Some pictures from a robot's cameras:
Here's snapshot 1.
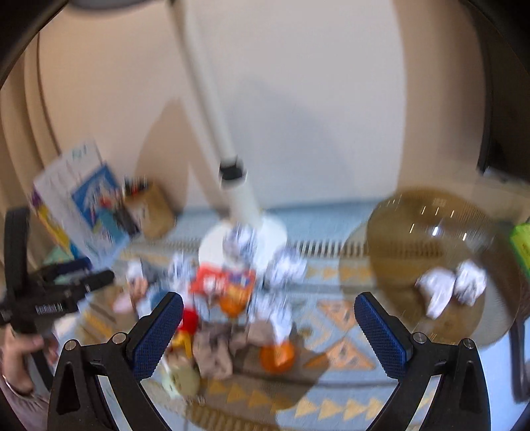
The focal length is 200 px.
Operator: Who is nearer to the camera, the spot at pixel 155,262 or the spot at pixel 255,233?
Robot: spot at pixel 255,233
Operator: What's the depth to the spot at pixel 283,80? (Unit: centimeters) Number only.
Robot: 23.5
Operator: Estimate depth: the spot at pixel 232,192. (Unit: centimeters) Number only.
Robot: 30.2
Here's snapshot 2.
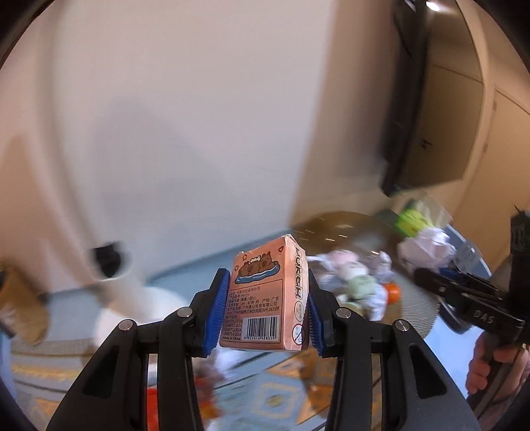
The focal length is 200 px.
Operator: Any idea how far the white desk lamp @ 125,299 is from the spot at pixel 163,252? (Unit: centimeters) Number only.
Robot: 10.0
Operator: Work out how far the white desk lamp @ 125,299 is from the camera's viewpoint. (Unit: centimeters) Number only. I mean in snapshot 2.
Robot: 17.1
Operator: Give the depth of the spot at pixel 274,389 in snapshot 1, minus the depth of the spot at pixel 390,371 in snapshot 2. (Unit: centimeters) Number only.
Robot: 13.9
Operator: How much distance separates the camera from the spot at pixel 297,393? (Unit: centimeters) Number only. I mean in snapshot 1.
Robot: 17.7
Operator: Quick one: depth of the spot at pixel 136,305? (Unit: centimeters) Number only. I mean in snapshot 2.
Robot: 18.8
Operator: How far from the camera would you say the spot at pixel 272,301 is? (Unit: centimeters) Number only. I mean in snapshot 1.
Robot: 22.3
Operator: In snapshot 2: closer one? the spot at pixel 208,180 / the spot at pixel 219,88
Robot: spot at pixel 219,88
